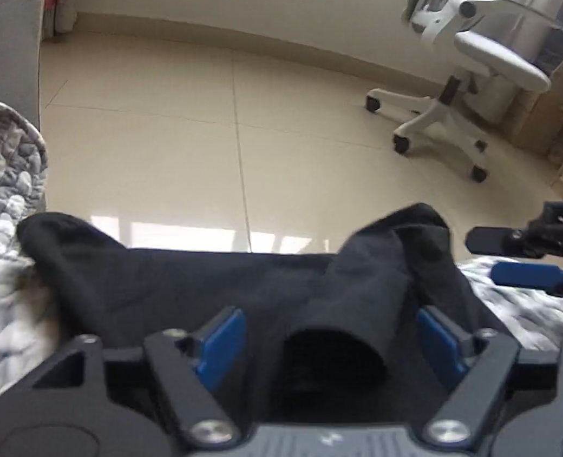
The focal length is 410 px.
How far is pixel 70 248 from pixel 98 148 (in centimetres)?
87.6

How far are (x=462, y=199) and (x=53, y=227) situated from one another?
1.27m

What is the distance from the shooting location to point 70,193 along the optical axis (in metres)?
0.81

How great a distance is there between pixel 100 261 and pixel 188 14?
1751 millimetres

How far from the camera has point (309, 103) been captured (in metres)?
1.48

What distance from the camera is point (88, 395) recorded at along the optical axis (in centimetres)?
7.0

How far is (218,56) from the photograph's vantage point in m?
1.63

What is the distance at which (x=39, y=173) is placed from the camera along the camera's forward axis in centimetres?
32.9

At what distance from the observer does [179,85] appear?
1322 mm

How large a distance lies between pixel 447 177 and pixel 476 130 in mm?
436

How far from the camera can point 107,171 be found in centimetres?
89.9

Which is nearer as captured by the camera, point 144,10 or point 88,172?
point 88,172

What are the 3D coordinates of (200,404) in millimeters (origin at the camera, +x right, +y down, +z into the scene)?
(-16, 33, 70)

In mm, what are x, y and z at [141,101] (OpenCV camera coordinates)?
(-449, -394, 1182)

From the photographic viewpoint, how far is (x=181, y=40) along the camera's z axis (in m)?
1.67

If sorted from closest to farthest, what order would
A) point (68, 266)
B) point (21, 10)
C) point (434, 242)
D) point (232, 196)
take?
point (68, 266), point (434, 242), point (21, 10), point (232, 196)

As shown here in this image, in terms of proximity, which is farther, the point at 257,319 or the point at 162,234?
the point at 162,234

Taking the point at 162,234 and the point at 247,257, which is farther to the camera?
the point at 162,234

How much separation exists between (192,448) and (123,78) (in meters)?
1.44

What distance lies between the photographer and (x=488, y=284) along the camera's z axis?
0.889 ft

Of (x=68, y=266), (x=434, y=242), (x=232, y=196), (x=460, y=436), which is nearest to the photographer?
(x=460, y=436)

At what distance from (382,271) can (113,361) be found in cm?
14.6

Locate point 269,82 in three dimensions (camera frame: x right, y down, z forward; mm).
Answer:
(-57, -578, 1537)
